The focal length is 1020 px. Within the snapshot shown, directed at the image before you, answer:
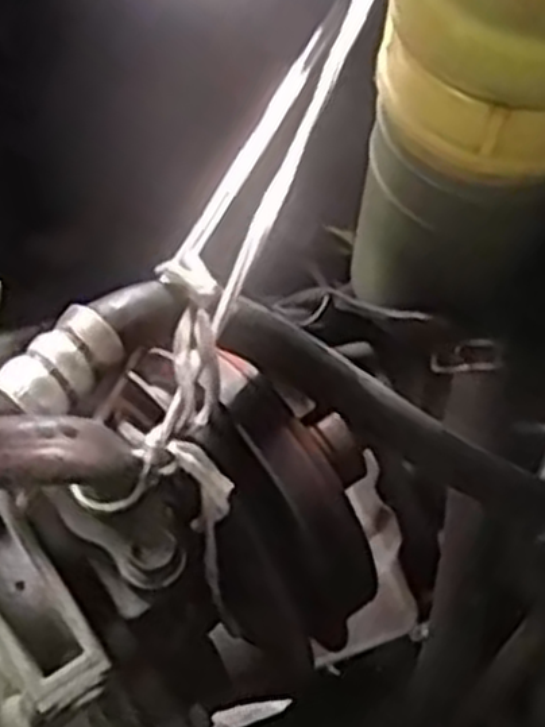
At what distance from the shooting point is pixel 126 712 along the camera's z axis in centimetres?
29.0

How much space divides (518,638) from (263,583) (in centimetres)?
19.2

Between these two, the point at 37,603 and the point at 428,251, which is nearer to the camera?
the point at 37,603

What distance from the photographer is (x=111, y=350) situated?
10.86 inches

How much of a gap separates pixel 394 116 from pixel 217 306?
9.3cm

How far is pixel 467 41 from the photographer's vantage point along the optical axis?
29.5 centimetres

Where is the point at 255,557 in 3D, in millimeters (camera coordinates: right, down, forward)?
(-5, 58, 305)

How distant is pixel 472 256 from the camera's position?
373 millimetres

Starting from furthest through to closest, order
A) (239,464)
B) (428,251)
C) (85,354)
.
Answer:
(428,251)
(239,464)
(85,354)

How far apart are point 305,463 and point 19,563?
90 millimetres

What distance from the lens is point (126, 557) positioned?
26.3 centimetres

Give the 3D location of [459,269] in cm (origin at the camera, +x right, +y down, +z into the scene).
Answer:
(6.9, -3.5, 37.8)

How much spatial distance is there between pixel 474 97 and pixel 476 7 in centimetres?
2.5

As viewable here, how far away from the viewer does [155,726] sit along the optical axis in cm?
29.6

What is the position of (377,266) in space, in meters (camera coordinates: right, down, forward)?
(0.041, -0.038, 0.399)

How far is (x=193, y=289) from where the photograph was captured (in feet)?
0.944

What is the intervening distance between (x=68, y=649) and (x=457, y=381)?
0.188m

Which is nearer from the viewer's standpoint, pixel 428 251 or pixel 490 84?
pixel 490 84

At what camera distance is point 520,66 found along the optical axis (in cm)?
29.1

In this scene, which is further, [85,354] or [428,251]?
[428,251]

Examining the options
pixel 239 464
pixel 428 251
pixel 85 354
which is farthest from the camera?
pixel 428 251

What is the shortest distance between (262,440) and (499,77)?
0.416 feet

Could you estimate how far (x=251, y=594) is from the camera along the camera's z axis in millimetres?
316
